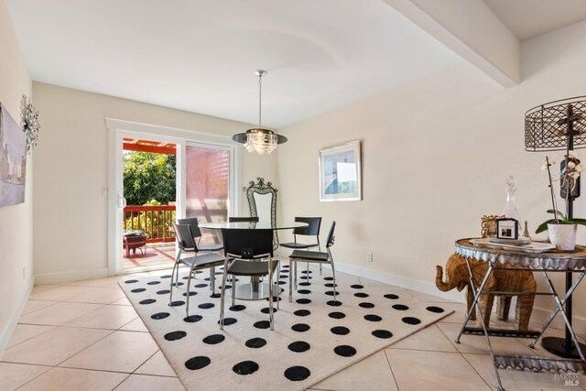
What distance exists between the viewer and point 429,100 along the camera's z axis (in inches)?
122

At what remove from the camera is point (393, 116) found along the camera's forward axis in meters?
3.46

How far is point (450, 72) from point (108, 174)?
14.0 feet

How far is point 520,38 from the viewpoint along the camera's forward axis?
8.10ft

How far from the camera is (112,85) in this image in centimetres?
343

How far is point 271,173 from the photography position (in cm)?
530

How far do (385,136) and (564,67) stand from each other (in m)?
1.65

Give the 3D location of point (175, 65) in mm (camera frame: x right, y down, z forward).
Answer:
(-1200, -1326, 2910)

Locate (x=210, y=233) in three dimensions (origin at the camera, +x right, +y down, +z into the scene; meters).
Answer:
(-1.37, 0.62, 4.73)

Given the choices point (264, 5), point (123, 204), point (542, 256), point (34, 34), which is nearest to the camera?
point (542, 256)

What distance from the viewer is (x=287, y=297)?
297 centimetres

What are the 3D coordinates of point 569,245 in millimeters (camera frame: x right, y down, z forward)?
(1563, 285, 1615)

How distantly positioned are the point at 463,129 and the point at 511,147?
46 cm

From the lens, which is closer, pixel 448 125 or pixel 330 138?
pixel 448 125

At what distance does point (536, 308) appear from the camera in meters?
2.38

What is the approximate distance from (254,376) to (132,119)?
370 centimetres

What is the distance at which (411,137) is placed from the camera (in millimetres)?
3271

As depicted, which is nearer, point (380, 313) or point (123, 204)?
point (380, 313)

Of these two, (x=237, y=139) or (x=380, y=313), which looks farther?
(x=237, y=139)

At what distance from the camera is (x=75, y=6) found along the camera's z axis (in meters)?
2.05

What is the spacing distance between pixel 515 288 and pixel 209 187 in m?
4.12

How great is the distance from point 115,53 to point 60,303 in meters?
2.47

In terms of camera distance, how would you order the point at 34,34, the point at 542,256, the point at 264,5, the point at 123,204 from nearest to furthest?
1. the point at 542,256
2. the point at 264,5
3. the point at 34,34
4. the point at 123,204
